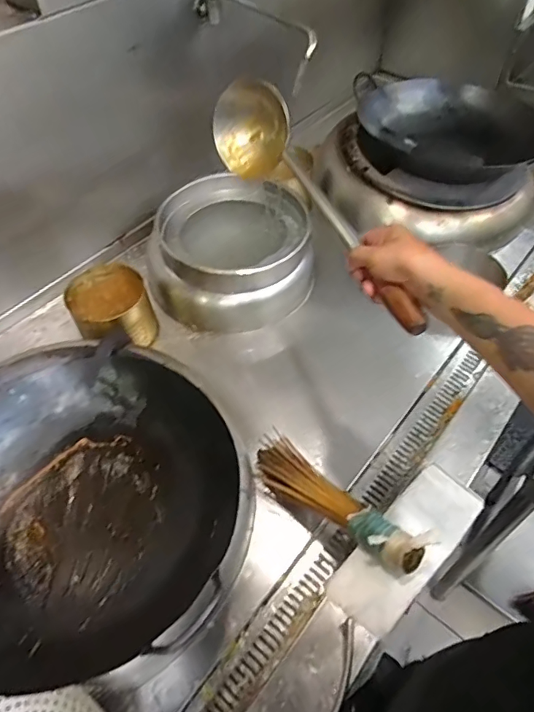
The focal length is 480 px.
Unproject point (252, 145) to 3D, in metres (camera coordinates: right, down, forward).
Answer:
(-0.023, -0.342, 0.776)

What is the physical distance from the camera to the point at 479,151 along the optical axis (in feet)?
4.383

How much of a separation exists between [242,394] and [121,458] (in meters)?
0.394

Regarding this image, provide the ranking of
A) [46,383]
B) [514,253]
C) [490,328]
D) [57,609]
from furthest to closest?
1. [514,253]
2. [46,383]
3. [57,609]
4. [490,328]

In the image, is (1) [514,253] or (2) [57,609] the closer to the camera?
(2) [57,609]

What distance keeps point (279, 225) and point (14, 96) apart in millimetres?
626

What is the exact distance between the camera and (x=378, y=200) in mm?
1110

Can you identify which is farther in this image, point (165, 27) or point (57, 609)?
point (165, 27)

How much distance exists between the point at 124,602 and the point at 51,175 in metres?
0.964

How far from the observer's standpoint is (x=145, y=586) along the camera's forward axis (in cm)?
60.4

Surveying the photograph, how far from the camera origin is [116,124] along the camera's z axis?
3.749 ft

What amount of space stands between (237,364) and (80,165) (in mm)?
616

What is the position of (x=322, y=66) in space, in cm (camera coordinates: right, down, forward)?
(18.1, -94.3, 155.4)

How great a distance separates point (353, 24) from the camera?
1.440m

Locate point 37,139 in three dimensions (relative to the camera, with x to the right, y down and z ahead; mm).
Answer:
(-518, -489, 1077)

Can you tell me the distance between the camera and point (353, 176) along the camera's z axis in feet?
3.742

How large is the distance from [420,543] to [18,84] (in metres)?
1.155

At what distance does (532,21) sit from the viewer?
1253mm

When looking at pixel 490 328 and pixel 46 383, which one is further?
pixel 46 383

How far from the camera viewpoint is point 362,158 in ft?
3.664

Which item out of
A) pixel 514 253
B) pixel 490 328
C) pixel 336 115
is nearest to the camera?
pixel 490 328

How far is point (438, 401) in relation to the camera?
895 millimetres

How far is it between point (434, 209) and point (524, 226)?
0.278 metres
